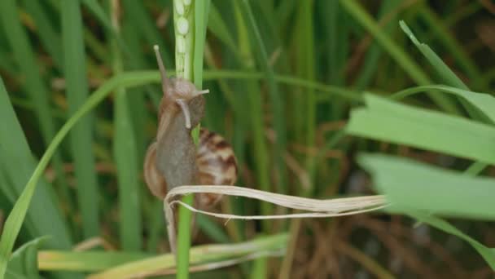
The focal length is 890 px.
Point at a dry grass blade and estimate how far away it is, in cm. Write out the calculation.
Location: (271, 198)
Opposite edges: (164, 203), (387, 205)
Size in the image = √((387 - 164)² + (205 - 203)²) = 223 px
Physical size ≈ 7.8 cm
Depth = focal length × physical size / size in the image = 890 × 7.8 / 223 = 31.1 cm
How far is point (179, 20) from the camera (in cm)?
28.7
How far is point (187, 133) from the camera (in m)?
0.338
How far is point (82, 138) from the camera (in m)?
0.408
